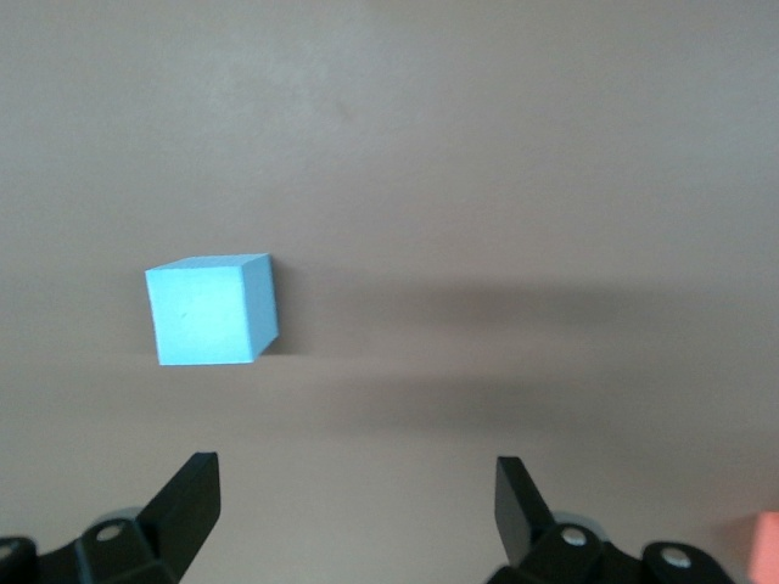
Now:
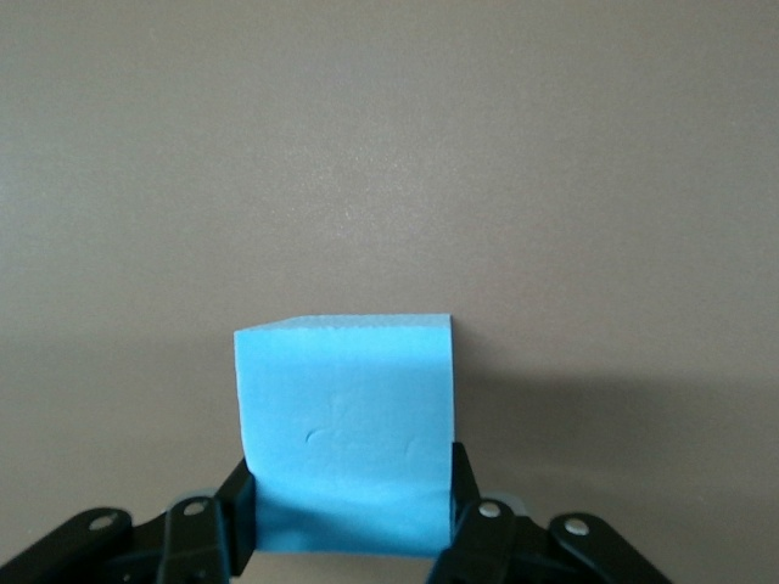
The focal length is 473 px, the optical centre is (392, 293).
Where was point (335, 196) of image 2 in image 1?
[198, 188]
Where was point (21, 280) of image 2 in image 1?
[12, 244]
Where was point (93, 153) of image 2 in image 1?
[44, 164]
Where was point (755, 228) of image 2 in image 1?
[418, 200]
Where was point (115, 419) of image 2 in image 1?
[88, 321]
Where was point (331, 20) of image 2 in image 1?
[182, 81]
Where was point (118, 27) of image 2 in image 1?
[45, 81]
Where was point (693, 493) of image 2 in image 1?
[395, 335]
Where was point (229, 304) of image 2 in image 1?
[145, 253]
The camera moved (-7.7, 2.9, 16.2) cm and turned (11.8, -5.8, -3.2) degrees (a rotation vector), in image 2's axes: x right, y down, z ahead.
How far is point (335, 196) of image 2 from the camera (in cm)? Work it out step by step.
In image 1: (198, 188)
Lens distortion: small
Corrected for the turn = (198, 188) rotated by (-11.8, 5.8, 3.2) degrees = (259, 280)
Parallax in y = 280 - 196 = 84 px
Pixels from centre = 280 - 293 = -13 px
Depth = (focal length × move down - pixels from centre × move ahead) / parallax = (473 × 2.9 - (-13) × 16.2) / 84 = (1371.7 - (-210.6)) / 84 = 1582.3 / 84 = 18.8 cm
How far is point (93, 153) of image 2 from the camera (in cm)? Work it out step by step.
In image 1: (44, 164)
Lens distortion: small
Corrected for the turn = (44, 164) rotated by (-11.8, 5.8, 3.2) degrees = (128, 253)
Parallax in y = 253 - 153 = 100 px
Pixels from centre = 253 - 293 = -40 px
Depth = (focal length × move down - pixels from centre × move ahead) / parallax = (473 × 2.9 - (-40) × 16.2) / 100 = (1371.7 - (-648)) / 100 = 2019.7 / 100 = 20.2 cm
